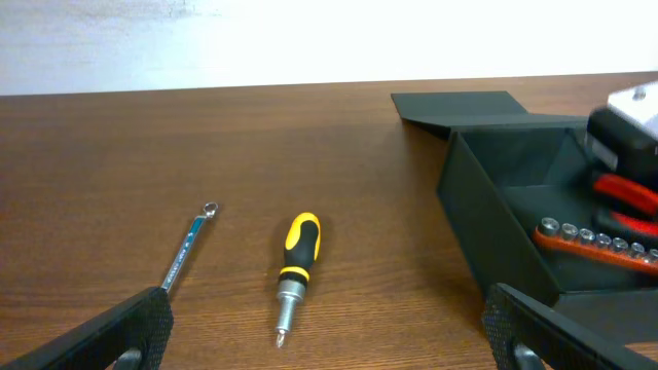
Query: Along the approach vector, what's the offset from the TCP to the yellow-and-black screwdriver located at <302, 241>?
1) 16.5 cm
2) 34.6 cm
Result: 1) 16.5 cm
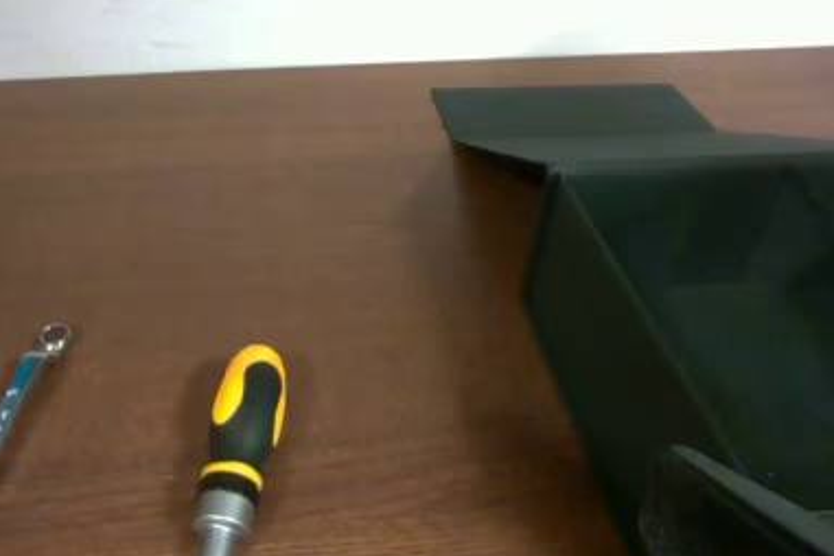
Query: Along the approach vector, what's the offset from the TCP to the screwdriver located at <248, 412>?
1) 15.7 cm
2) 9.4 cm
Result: 1) 15.7 cm
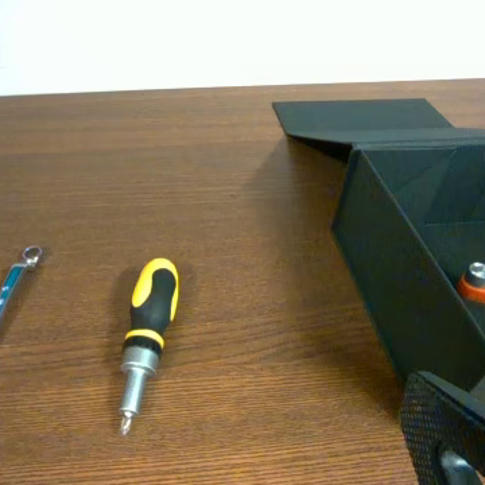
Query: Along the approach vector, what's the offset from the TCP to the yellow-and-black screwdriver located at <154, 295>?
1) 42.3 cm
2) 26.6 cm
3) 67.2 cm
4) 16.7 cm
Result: 4) 16.7 cm
